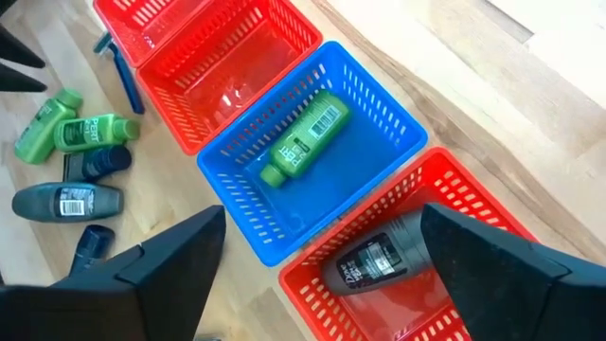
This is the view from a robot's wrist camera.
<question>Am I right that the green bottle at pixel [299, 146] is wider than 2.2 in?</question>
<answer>no</answer>
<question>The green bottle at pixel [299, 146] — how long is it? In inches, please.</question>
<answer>3.8 in</answer>
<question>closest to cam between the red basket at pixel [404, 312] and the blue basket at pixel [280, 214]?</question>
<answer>the red basket</answer>
